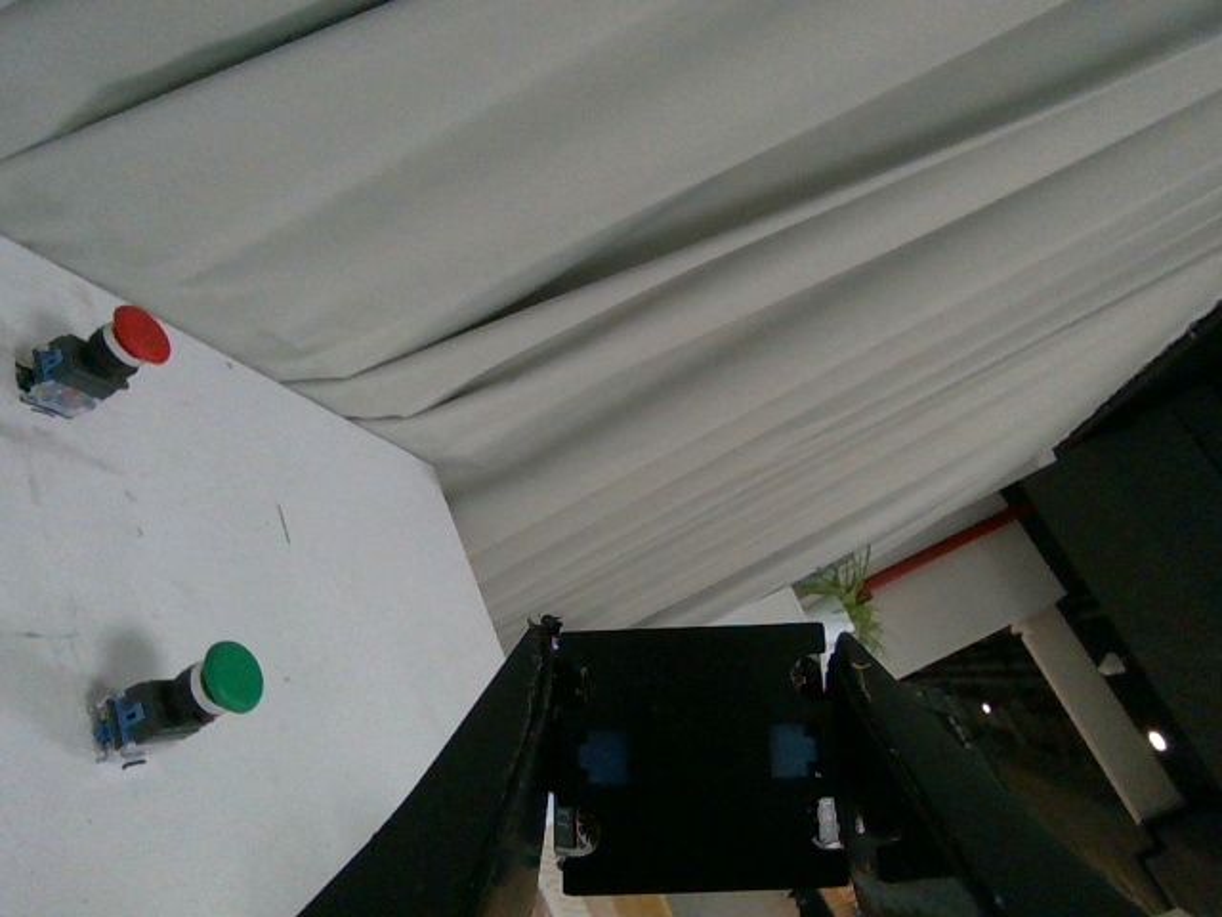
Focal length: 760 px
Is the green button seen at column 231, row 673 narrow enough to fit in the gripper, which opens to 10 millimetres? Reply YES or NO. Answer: NO
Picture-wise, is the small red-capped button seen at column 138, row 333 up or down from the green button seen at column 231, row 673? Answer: up
